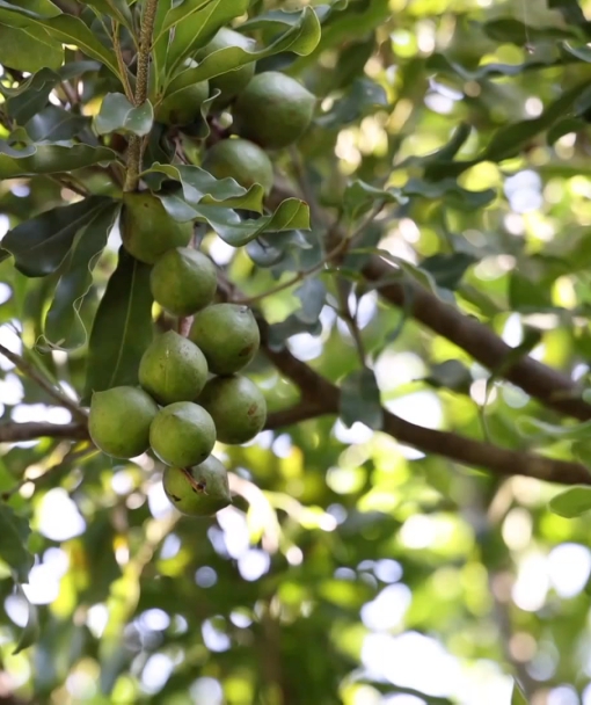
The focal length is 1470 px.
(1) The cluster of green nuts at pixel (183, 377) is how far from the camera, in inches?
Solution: 21.9 in
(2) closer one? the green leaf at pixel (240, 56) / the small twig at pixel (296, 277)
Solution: the green leaf
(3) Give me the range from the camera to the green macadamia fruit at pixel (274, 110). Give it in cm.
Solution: 63.7 cm
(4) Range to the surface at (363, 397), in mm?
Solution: 753 mm
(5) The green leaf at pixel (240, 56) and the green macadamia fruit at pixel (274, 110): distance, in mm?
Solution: 72 mm
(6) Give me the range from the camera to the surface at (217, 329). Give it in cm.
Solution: 57.9 cm
